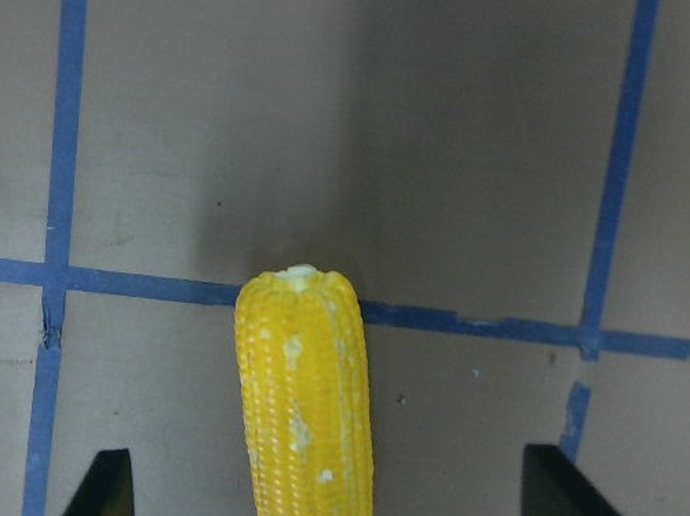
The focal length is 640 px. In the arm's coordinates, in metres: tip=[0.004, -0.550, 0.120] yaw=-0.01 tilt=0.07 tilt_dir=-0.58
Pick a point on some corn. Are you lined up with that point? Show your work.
Corn: pixel (300, 348)
Where the gripper would land: (294, 361)
Gap right in the image ≈ 0.003 m
Gap up in the image ≈ 0.004 m
Image right, in the arm's axes = (cos(yaw), sin(yaw)) = (cos(-0.01), sin(-0.01)) = (1.000, -0.010)
Image up, in the arm's axes = (-sin(yaw), cos(yaw)) = (0.010, 1.000)
Move = gap right × image right + gap up × image up = 0.003 × (1.000, -0.010) + 0.004 × (0.010, 1.000) = (0.003, 0.004) m
New position = tip + move = (0.004, -0.550) + (0.003, 0.004) = (0.007, -0.546) m
Length of the move = √(0.003² + 0.004²) = 0.005 m
Lined up (within 0.02 m)? 0.005 < 0.02, so yes
